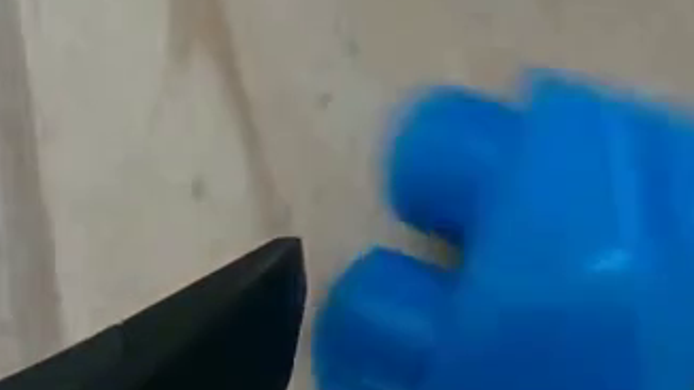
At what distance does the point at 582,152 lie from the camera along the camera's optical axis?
0.337 feet

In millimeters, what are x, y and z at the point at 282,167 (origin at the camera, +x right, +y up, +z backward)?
(-13, 6, -154)

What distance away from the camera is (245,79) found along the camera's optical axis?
161 mm

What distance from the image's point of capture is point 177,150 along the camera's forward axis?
16.0cm

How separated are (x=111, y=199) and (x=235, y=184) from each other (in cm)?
2.7

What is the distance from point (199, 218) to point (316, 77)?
3.9cm

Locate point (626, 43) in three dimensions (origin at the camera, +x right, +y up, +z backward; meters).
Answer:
(0.062, 0.033, -0.144)

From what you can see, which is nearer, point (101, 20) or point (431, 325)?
point (431, 325)

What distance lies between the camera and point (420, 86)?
152 mm

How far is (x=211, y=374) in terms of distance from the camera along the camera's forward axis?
8.1 cm

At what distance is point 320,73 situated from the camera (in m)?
0.158

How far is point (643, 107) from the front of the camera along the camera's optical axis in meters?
0.104

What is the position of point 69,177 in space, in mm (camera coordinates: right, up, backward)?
(-60, 4, -164)

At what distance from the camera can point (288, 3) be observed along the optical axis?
0.164 meters

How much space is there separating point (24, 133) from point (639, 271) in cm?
13.8

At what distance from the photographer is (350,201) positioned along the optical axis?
149mm

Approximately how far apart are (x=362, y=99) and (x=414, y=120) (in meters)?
0.037

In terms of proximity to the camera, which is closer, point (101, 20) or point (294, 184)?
point (294, 184)

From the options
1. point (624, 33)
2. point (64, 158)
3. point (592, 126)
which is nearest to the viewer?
point (592, 126)

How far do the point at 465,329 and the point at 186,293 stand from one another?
0.040 metres

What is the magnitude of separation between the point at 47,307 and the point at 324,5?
0.287 ft

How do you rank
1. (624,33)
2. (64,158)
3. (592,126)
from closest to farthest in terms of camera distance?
(592,126)
(624,33)
(64,158)

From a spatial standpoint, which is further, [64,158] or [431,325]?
[64,158]
